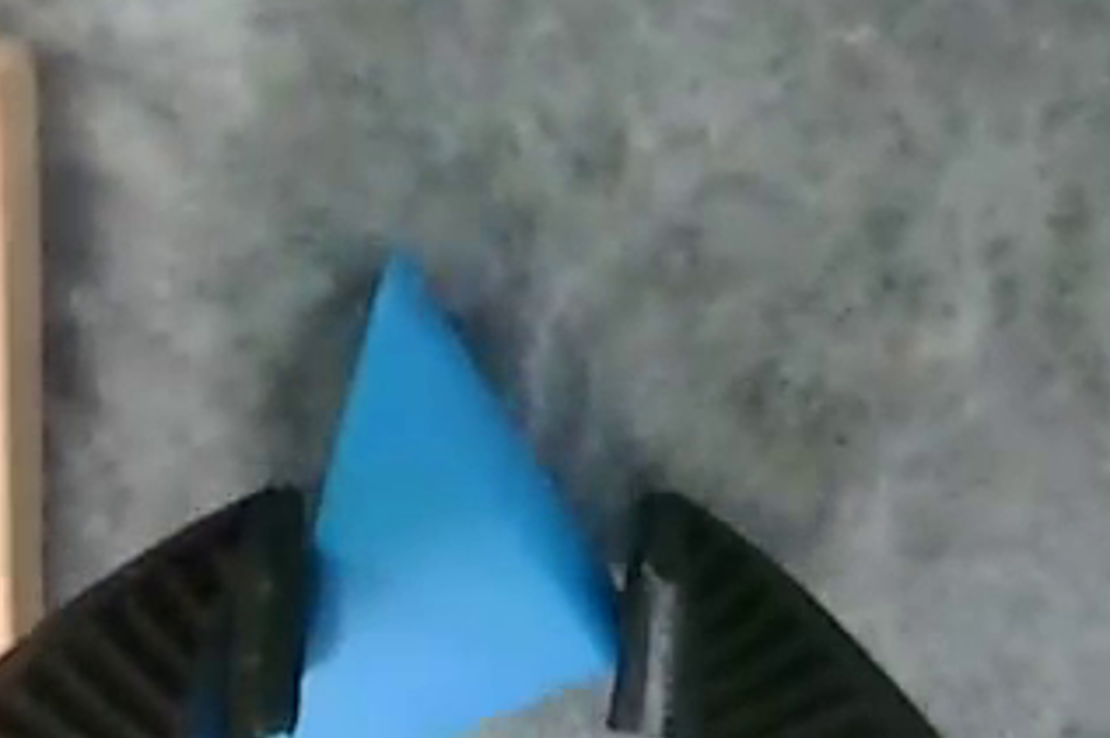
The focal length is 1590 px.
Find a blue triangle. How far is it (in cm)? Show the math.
Position in the image: (435, 526)
Endpoints: (312, 530), (615, 605)
Size in the image = √((615 - 312)² + (605 - 530)²) = 312 px
True size ≈ 2.2 cm
Depth = focal length · true size / size in the image = 1590 · 2.2 / 312 = 11.2 cm
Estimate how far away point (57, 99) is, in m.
0.11
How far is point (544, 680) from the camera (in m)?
0.11
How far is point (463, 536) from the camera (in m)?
0.11
